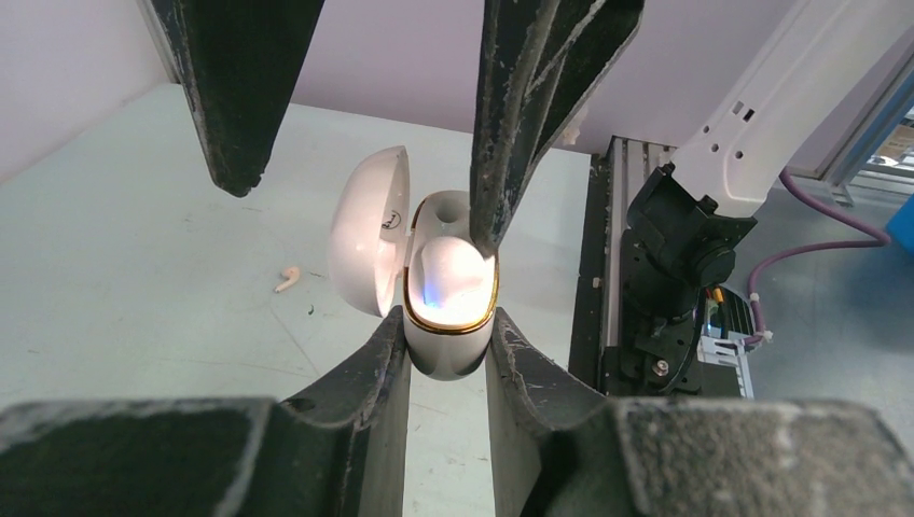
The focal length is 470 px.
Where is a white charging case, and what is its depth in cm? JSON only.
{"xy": [375, 253], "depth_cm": 9.7}
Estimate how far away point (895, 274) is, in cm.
51.7
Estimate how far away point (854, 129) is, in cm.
60.7
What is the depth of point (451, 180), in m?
0.60
